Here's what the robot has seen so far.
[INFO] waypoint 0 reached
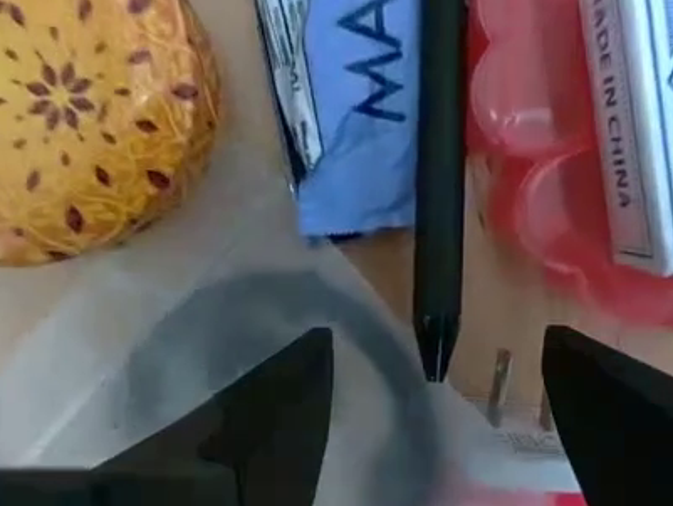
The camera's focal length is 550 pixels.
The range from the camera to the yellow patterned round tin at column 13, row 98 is 9.0 cm.
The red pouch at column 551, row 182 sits 10.8 cm from the camera.
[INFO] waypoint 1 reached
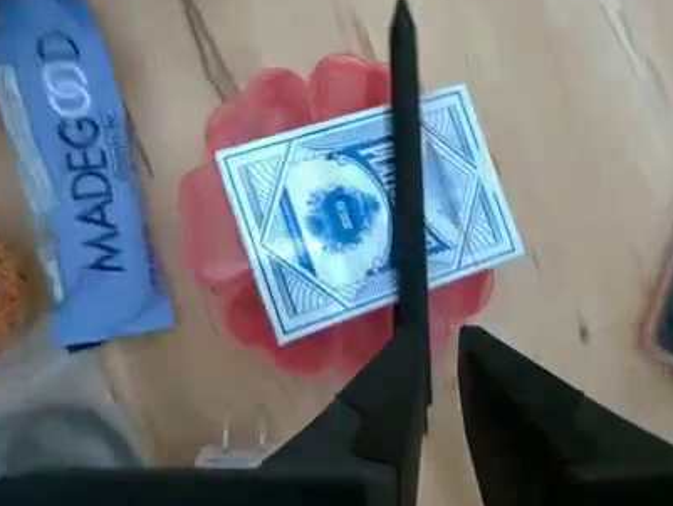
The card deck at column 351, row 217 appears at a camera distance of 18.1 cm.
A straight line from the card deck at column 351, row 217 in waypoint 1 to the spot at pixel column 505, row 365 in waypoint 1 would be 10.5 cm long.
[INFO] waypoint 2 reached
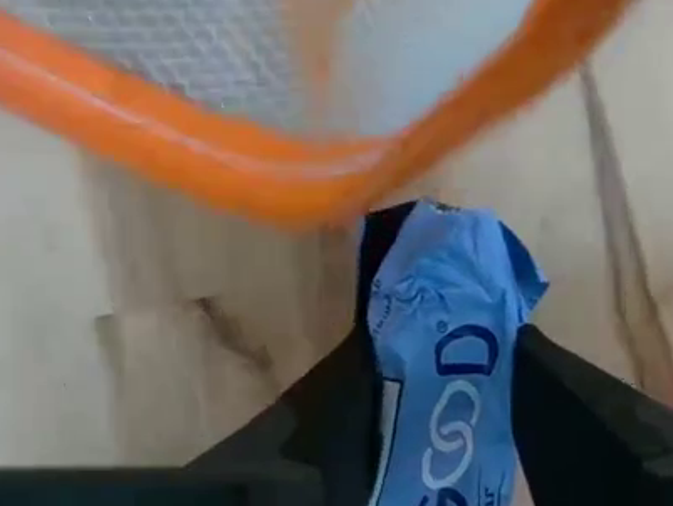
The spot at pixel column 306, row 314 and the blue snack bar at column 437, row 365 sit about 3.2 cm from each other.
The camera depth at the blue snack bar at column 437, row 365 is 9.0 cm.
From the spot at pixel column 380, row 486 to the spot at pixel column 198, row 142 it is 7.1 cm.
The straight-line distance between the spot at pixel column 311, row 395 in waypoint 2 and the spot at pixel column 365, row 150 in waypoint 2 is 5.2 cm.
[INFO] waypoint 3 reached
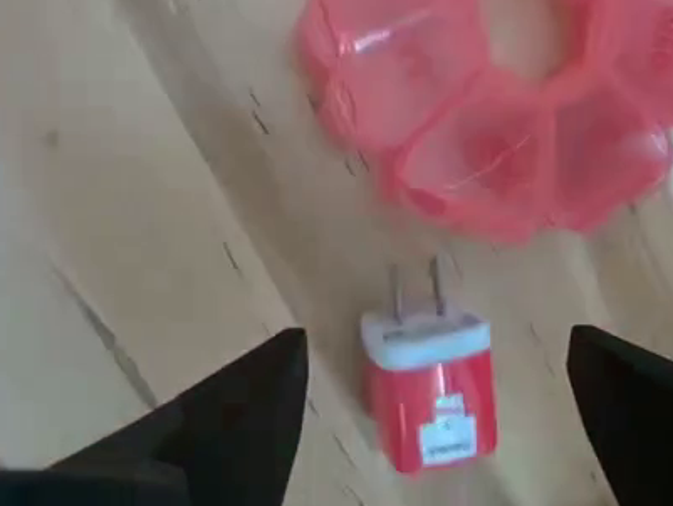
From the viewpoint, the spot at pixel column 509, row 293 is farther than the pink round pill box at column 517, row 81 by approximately 3.3 cm.
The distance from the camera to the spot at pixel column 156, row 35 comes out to 14.5 cm.
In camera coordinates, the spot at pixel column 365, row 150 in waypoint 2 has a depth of 10.7 cm.
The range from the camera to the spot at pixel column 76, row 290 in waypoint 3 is 15.2 cm.
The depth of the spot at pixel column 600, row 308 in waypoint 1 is 23.6 cm.
